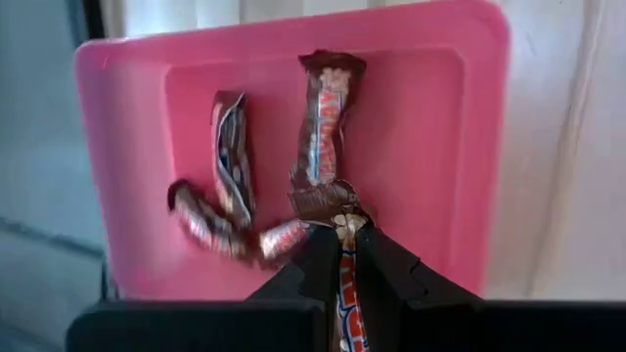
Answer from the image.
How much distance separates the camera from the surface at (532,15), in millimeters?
174mm
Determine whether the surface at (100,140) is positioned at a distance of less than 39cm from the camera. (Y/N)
Y
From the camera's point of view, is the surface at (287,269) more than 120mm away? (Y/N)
N
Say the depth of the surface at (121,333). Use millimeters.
36mm
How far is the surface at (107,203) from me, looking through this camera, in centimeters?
23.6cm
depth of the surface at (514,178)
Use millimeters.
197mm
